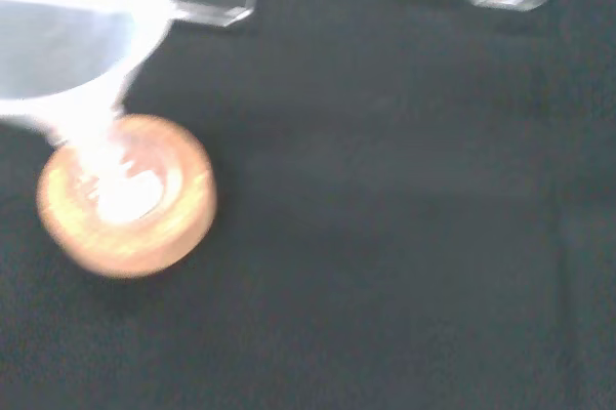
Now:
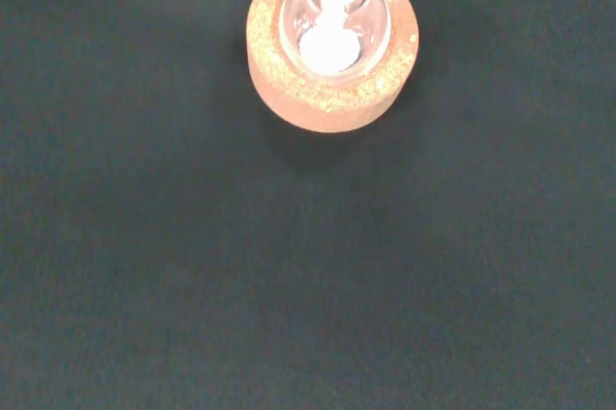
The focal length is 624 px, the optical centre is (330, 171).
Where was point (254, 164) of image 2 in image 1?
[70, 317]
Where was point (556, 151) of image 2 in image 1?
[358, 253]
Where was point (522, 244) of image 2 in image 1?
[335, 347]
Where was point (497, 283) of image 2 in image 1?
[315, 390]
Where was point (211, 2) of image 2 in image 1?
[23, 172]
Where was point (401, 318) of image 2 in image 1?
out of view
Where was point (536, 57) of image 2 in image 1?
[331, 172]
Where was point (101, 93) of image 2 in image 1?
out of view
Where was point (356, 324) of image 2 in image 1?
out of view
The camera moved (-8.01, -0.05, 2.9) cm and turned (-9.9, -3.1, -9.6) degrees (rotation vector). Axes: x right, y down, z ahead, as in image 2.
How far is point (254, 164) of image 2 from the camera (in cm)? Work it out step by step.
Match in image 1: (70, 317)
Lens distortion: small
Without the rotation = (70, 317) rotated by (9.9, 3.1, 9.6) degrees = (102, 165)
Shift in x = 102 - 254 = -152 px
Pixels from centre = 102 - 330 = -228 px
Depth = (focal length * move right - pixels from centre * move ahead) / shift = (624 * (-8.01) - (-228) * 2.9) / (-152) = (-4998.24 - (-661.2)) / (-152) = -4337.04 / (-152) = 28.5 cm
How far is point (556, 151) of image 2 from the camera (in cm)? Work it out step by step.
Match in image 1: (358, 253)
Lens distortion: small
Without the rotation = (358, 253) rotated by (9.9, 3.1, 9.6) degrees = (386, 152)
Shift in x = 386 - 556 = -170 px
Pixels from centre = 386 - 330 = 56 px
Depth = (focal length * move right - pixels from centre * move ahead) / shift = (624 * (-8.01) - 56 * 2.9) / (-170) = (-4998.24 - 162.4) / (-170) = -5160.64 / (-170) = 30.4 cm
